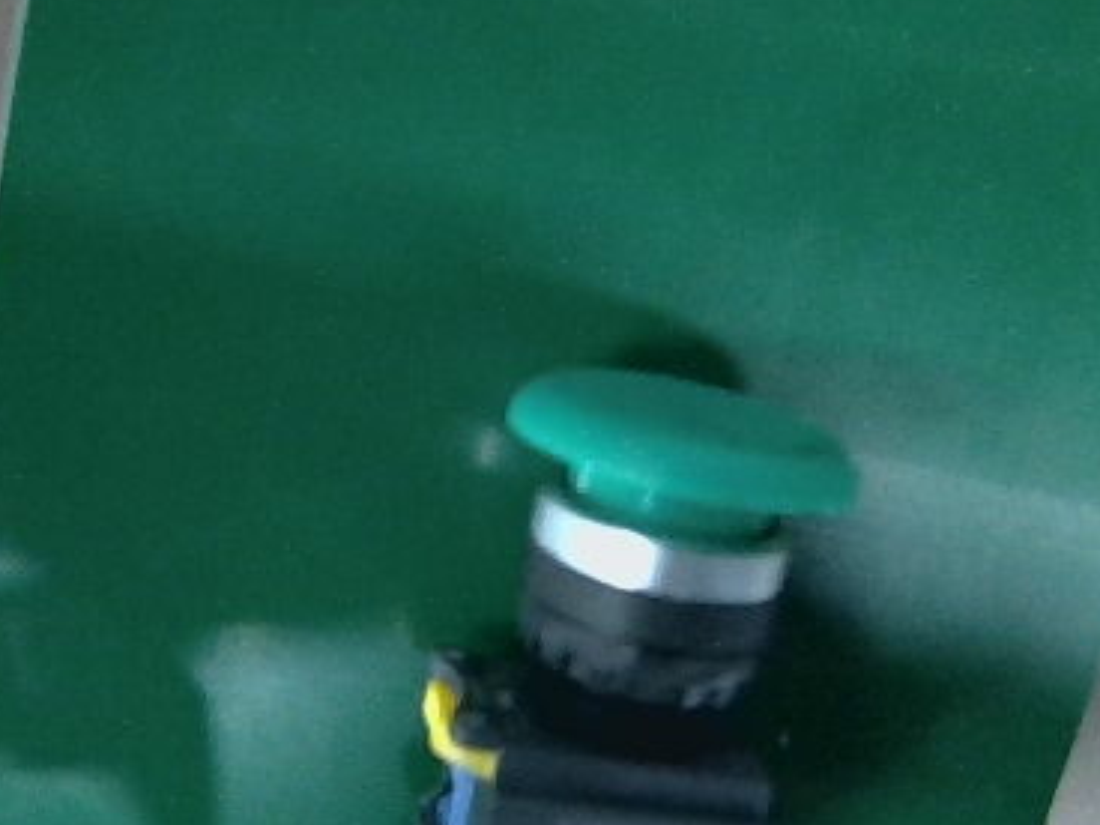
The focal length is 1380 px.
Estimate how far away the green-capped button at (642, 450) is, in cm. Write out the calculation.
True span ≈ 4.2 cm
Edges: (509, 420), (853, 499)
Span in pixels = √((853 − 509)² + (499 − 420)²) = 353 px
Distance = focal length × true span ÷ span in pixels = 1380 × 4.2 ÷ 353 = 16.4 cm
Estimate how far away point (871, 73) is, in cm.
16.3
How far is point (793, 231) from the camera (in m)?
0.166
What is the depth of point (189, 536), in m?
0.166
